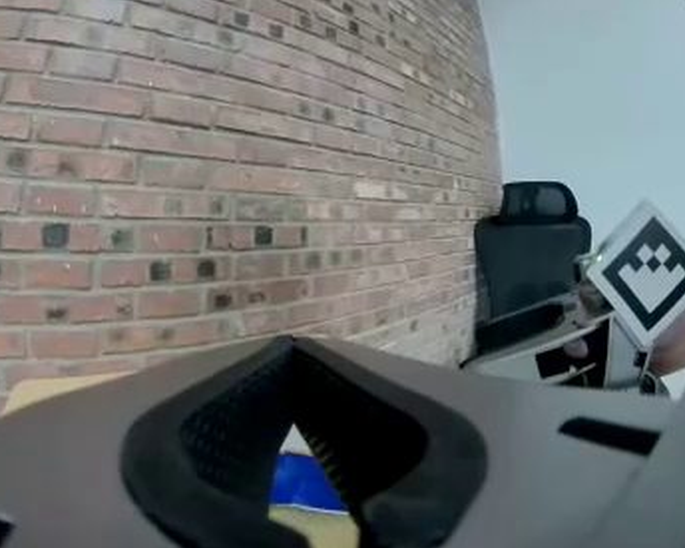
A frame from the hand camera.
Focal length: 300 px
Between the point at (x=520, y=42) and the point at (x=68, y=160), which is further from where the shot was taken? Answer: the point at (x=520, y=42)
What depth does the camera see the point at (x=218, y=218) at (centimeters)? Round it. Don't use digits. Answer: fifty-two centimetres
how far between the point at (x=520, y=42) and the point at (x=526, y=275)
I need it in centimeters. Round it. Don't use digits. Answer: one hundred twenty centimetres
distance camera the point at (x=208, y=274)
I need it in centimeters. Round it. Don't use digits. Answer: fifty-three centimetres
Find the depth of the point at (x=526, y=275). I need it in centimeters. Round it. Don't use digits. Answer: one hundred nineteen centimetres
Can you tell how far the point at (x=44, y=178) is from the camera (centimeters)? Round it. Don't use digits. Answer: thirty-one centimetres
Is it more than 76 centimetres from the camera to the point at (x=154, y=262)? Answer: no
